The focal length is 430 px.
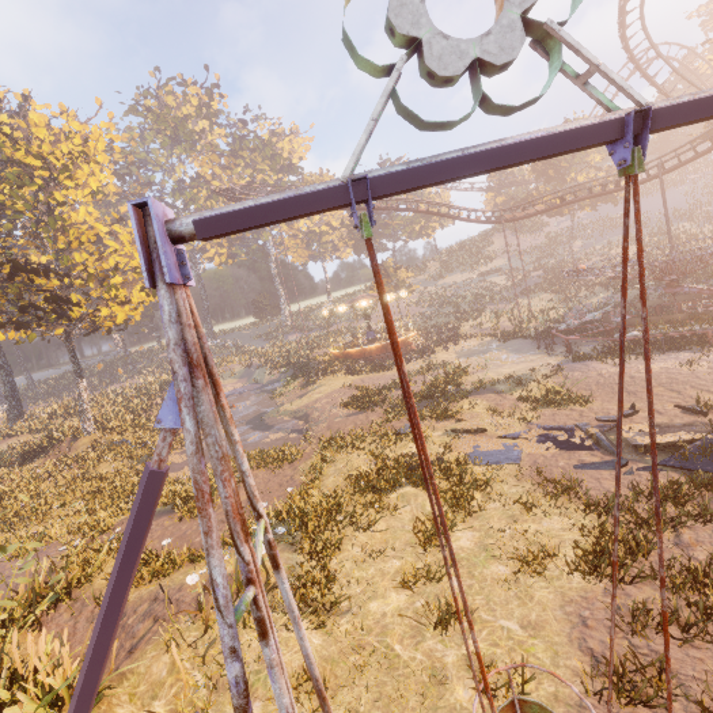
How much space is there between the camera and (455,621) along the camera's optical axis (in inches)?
291

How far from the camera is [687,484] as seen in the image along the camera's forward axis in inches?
391

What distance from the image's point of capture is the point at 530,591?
774cm

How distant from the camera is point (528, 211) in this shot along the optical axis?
35854 mm

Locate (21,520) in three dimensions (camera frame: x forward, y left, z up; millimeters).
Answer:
(16569, 13440, -6576)

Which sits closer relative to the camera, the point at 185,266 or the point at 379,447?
the point at 185,266

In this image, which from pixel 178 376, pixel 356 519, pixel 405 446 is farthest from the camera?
pixel 405 446

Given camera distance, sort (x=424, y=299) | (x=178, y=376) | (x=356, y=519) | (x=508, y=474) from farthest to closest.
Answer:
(x=424, y=299)
(x=508, y=474)
(x=356, y=519)
(x=178, y=376)

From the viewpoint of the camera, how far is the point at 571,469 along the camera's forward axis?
11.7 meters

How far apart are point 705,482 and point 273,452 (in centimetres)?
1266

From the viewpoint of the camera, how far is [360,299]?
122 feet

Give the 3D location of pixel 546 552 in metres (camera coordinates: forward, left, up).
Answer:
(8.32, -3.48, -3.60)

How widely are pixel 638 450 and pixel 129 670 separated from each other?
39.9ft

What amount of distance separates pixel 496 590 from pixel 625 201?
748 centimetres

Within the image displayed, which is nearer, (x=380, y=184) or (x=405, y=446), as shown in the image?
(x=380, y=184)

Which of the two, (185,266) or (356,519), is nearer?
(185,266)

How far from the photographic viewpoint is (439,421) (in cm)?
1698

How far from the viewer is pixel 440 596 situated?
26.3ft

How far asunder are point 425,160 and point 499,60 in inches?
23.1

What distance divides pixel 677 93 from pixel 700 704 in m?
101

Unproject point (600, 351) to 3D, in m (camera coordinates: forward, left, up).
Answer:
(21.02, -11.27, 0.26)

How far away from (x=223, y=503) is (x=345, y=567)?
7.66 metres

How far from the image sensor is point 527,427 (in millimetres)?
15071
